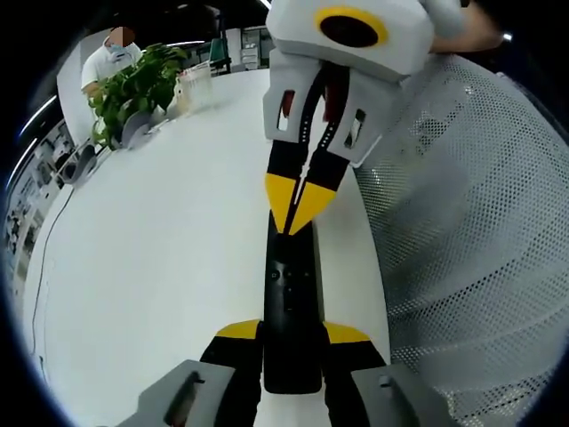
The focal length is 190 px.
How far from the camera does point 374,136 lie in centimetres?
9.7

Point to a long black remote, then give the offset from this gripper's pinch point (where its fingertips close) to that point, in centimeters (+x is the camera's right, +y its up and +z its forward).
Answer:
(290, 294), offset (-0.1, 0.6, 0.1)

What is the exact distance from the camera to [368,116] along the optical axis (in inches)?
3.55

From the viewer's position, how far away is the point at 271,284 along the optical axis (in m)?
0.131

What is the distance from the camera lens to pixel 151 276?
0.457 feet

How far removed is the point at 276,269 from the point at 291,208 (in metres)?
0.046

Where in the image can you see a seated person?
[111, 53]

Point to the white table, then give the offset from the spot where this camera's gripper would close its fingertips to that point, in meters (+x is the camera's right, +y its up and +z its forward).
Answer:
(160, 258), offset (-0.131, 0.022, 0.026)

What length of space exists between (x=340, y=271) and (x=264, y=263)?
63 mm

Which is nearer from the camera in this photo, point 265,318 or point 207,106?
point 265,318

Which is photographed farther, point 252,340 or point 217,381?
point 252,340

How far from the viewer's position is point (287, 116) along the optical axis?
0.101 metres

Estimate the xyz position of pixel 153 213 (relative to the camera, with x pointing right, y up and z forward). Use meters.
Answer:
(-0.175, 0.020, 0.183)

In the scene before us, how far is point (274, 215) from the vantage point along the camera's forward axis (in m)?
0.135

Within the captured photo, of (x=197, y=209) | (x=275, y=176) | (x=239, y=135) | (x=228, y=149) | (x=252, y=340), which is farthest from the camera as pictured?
(x=239, y=135)

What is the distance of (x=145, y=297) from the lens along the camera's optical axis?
0.126 m

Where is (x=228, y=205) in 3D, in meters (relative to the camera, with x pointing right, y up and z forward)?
(-0.071, 0.026, 0.188)

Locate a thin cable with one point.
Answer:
(44,253)

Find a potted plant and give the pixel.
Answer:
(133,89)

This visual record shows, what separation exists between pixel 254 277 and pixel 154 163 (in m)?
0.289

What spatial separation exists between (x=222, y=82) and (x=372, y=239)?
1.027m

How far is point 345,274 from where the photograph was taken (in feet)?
0.481
